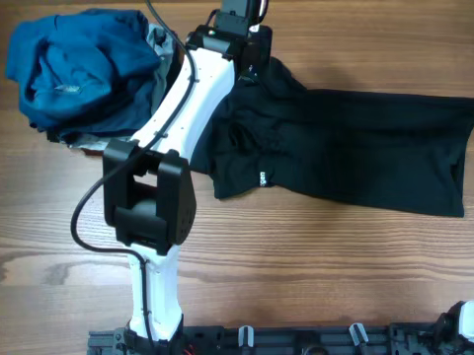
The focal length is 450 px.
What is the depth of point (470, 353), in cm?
73.9
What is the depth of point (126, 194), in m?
0.512
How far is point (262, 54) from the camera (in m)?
0.794
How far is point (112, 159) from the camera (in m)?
0.494
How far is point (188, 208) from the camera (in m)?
0.542
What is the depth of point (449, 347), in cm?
74.2
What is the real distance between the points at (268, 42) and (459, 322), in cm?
55.4
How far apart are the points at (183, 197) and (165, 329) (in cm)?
25.3
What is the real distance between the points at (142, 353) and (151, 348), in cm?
2.7
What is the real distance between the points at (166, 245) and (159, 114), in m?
0.155
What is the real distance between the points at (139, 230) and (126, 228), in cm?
1.7
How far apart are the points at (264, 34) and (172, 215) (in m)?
0.408
